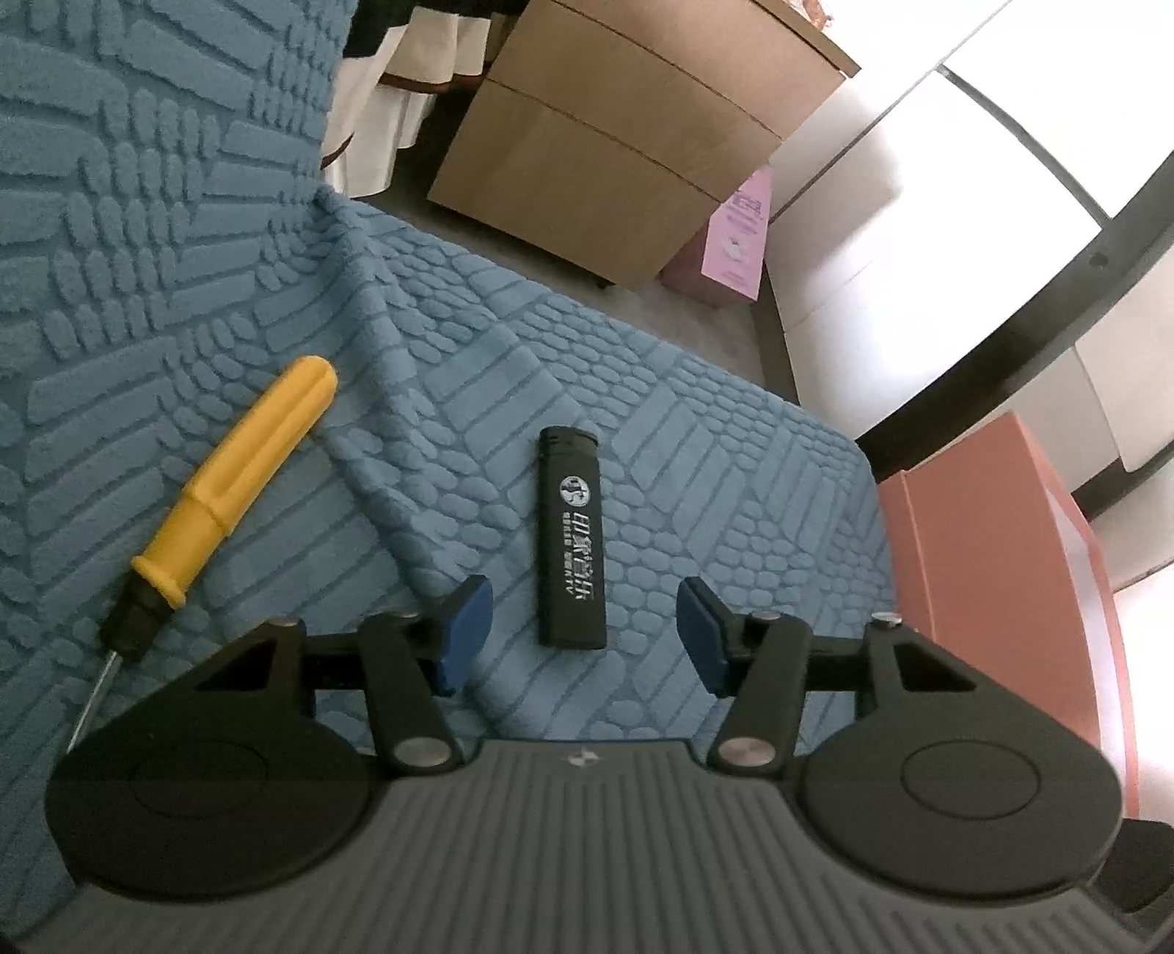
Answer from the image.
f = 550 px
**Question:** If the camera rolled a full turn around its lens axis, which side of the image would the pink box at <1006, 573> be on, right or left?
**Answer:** right

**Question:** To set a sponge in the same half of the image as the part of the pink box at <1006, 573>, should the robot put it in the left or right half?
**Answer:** right

